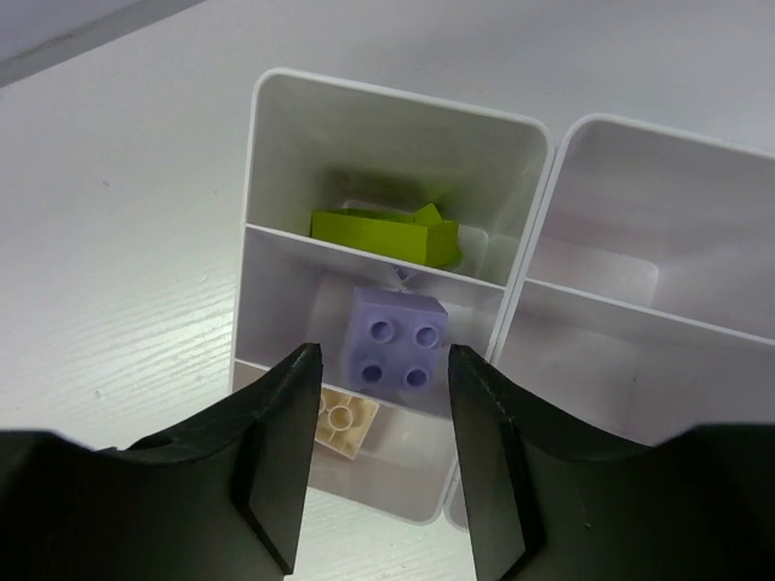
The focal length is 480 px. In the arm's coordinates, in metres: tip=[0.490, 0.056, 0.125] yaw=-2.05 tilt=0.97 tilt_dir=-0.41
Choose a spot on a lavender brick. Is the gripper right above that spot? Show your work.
Lavender brick: at (397, 337)
Where the gripper would land: (390, 353)
Gap right in the picture ~ 0.003 m
Gap up in the picture ~ 0.006 m
Picture right, in the arm's axes = (cos(yaw), sin(yaw)) = (cos(-2.05), sin(-2.05)) = (-0.461, -0.887)
Picture up, in the arm's axes = (-sin(yaw), cos(yaw)) = (0.887, -0.461)
Move = gap right * picture right + gap up * picture up = 0.003 * (-0.461, -0.887) + 0.006 * (0.887, -0.461) = (0.004, -0.005) m
New position = tip + move = (0.490, 0.056) + (0.004, -0.005) = (0.494, 0.051) m
Distance to move = sqrt(0.004**2 + (-0.005)**2) = 0.006 m
Lined up (within 0.02 m)? 0.006 < 0.02, so yes
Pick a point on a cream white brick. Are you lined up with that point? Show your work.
Cream white brick: at (343, 421)
Where the gripper would land: (390, 353)
Gap right in the picture ~ -0.032 m
Gap up in the picture ~ -0.037 m
Picture right, in the arm's axes = (cos(yaw), sin(yaw)) = (cos(-2.05), sin(-2.05)) = (-0.461, -0.887)
Picture up, in the arm's axes = (-sin(yaw), cos(yaw)) = (0.887, -0.461)
Move = gap right * picture right + gap up * picture up = -0.032 * (-0.461, -0.887) + (-0.037) * (0.887, -0.461) = (-0.018, 0.045) m
New position = tip + move = (0.490, 0.056) + (-0.018, 0.045) = (0.472, 0.101) m
Distance to move = sqrt((-0.018)**2 + 0.045**2) = 0.048 m
Lined up (within 0.02 m)? 0.048 >= 0.02, so no
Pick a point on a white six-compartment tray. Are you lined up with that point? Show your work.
White six-compartment tray: at (257, 182)
Where the gripper would land: (390, 353)
Gap right in the picture ~ -0.044 m
Gap up in the picture ~ 0.059 m
Picture right, in the arm's axes = (cos(yaw), sin(yaw)) = (cos(-2.05), sin(-2.05)) = (-0.461, -0.887)
Picture up, in the arm's axes = (-sin(yaw), cos(yaw)) = (0.887, -0.461)
Move = gap right * picture right + gap up * picture up = -0.044 * (-0.461, -0.887) + 0.059 * (0.887, -0.461) = (0.073, 0.012) m
New position = tip + move = (0.490, 0.056) + (0.073, 0.012) = (0.563, 0.068) m
Distance to move = sqrt(0.073**2 + 0.012**2) = 0.074 m
Lined up (within 0.02 m)? 0.074 >= 0.02, so no
